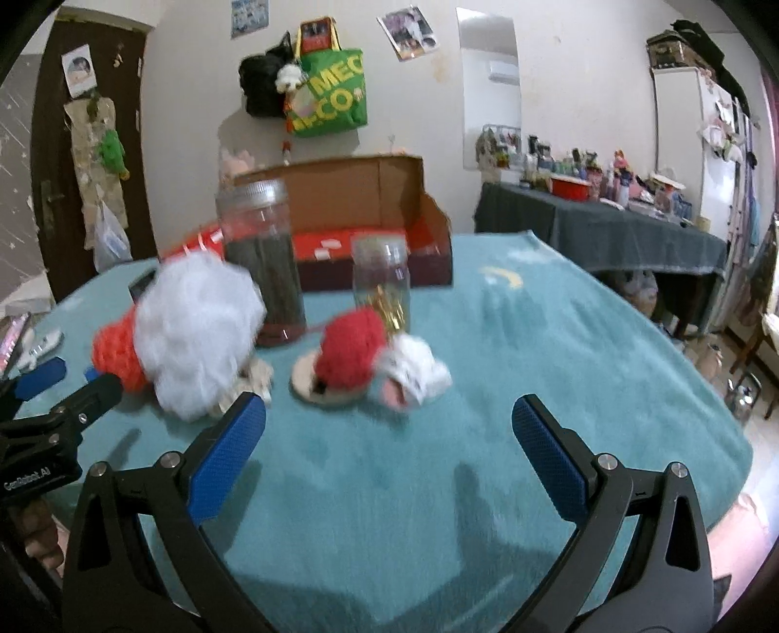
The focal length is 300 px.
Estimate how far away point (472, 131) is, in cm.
115.6
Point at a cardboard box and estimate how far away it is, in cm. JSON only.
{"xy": [339, 198], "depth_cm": 50.7}
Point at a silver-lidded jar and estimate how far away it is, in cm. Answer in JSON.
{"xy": [252, 212], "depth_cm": 17.9}
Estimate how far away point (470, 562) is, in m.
0.086
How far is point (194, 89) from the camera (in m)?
0.982
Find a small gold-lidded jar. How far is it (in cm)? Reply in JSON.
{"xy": [382, 280], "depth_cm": 20.9}
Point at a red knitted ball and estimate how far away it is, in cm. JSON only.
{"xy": [353, 339], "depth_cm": 16.2}
